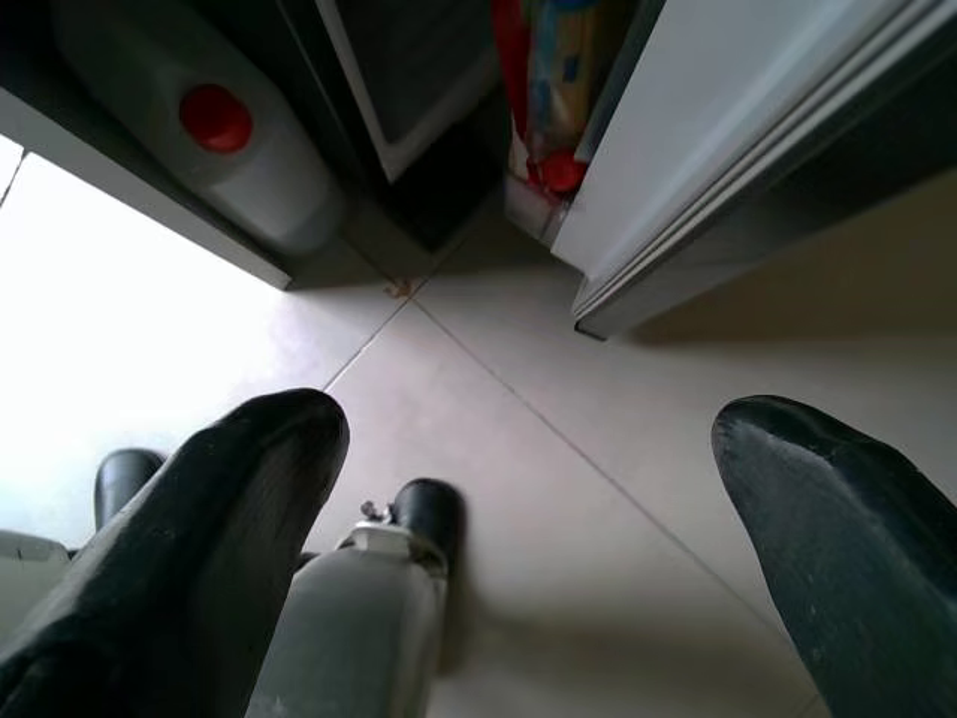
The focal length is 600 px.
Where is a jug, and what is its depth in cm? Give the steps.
Location: (196, 126)
Edge pixels: (154, 157), (250, 61)
Span in the image = sqrt((250 - 154)^2 + (157 - 61)^2) = 136 px
Real span: about 9.7 cm
Distance = focal length * real span / span in the image = 600 * 9.7 / 136 = 42.8 cm
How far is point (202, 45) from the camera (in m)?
0.423
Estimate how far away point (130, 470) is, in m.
0.615
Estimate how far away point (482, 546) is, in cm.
62.6
